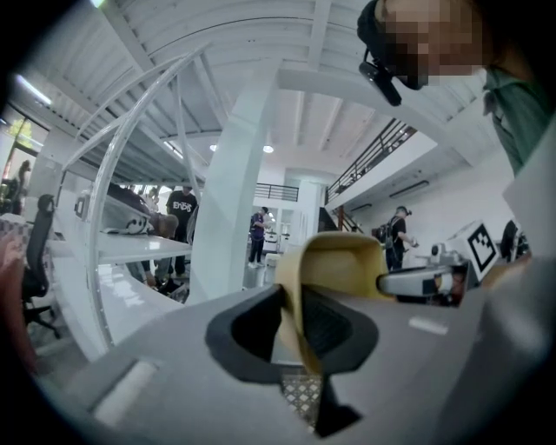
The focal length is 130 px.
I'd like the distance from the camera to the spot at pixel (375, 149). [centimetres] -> 300.2
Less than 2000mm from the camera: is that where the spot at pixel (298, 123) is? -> No
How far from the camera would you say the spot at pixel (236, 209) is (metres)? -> 0.586
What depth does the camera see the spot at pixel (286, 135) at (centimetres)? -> 611.6
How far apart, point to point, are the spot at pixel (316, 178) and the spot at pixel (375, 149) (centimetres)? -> 381.6
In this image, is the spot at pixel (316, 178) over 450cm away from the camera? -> Yes
